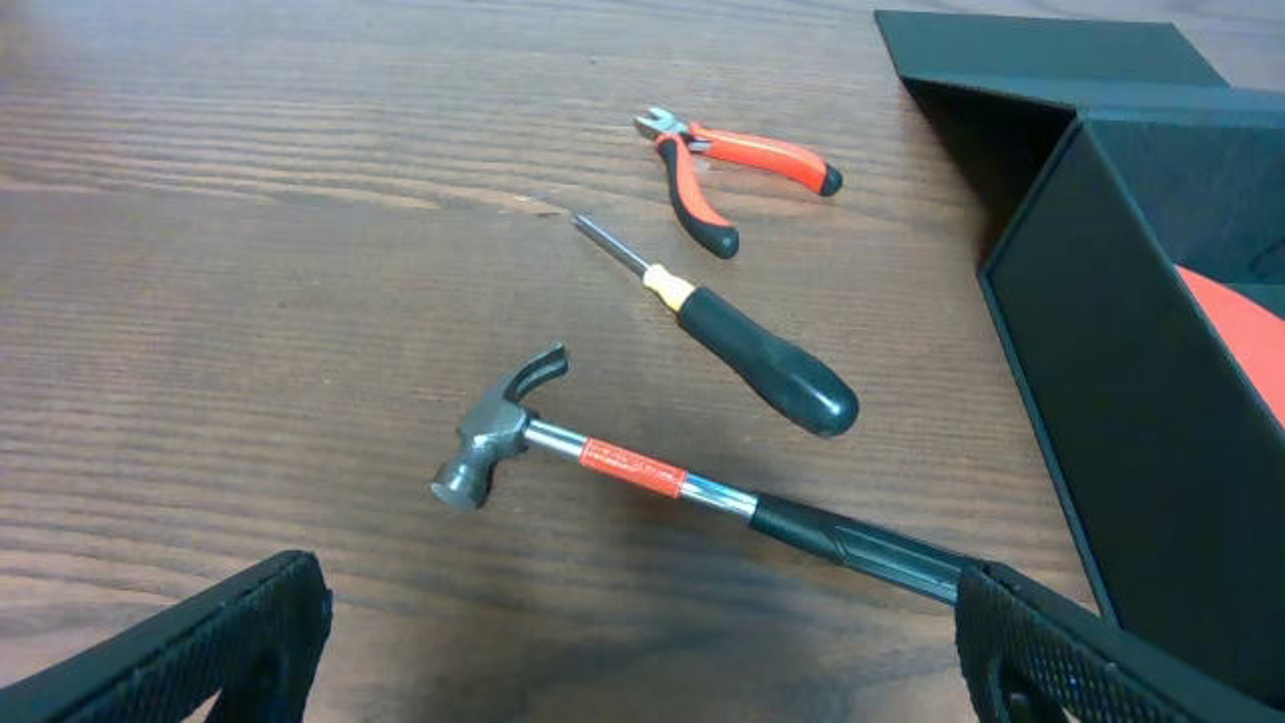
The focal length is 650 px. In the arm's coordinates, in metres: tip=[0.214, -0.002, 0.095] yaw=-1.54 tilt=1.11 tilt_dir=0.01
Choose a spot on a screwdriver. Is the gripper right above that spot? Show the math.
Screwdriver: pixel (784, 372)
Going straight down, the gripper lands at: (631, 717)
Gap right in the image ≈ 0.051 m
Gap up in the image ≈ 0.107 m
Image right, in the arm's axes = (cos(yaw), sin(yaw)) = (cos(-1.54), sin(-1.54)) = (0.031, -1.000)
Image up, in the arm's axes = (-sin(yaw), cos(yaw)) = (1.000, 0.031)
Move = gap right × image right + gap up × image up = 0.051 × (0.031, -1.000) + 0.107 × (1.000, 0.031) = (0.109, -0.048) m
Goal = tip + move = (0.214, -0.002) + (0.109, -0.048) = (0.323, -0.050) m
Distance to move = √(0.109² + (-0.048)²) = 0.119 m
Lined up (within 0.02 m)? 0.119 ≥ 0.02, so no
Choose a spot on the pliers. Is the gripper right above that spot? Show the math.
Pliers: pixel (685, 139)
Going straight down, the gripper lands at: (631, 717)
Gap right in the image ≈ 0.022 m
Gap up in the image ≈ 0.253 m
Image right, in the arm's axes = (cos(yaw), sin(yaw)) = (cos(-1.54), sin(-1.54)) = (0.031, -1.000)
Image up, in the arm's axes = (-sin(yaw), cos(yaw)) = (1.000, 0.031)
Move = gap right × image right + gap up × image up = 0.022 × (0.031, -1.000) + 0.253 × (1.000, 0.031) = (0.254, -0.014) m
Goal = tip + move = (0.214, -0.002) + (0.254, -0.014) = (0.468, -0.016) m
Distance to move = √(0.254² + (-0.014)²) = 0.254 m
Lined up (within 0.02 m)? 0.254 ≥ 0.02, so no
